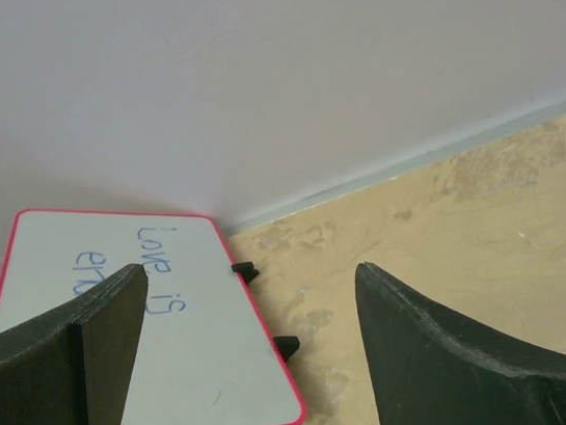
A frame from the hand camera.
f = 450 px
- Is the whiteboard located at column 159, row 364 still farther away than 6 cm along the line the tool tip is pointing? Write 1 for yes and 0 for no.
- 1
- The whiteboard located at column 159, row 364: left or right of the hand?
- Left
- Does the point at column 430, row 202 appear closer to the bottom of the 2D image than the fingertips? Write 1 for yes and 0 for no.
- 0
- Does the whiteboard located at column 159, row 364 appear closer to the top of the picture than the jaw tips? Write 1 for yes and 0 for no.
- 0
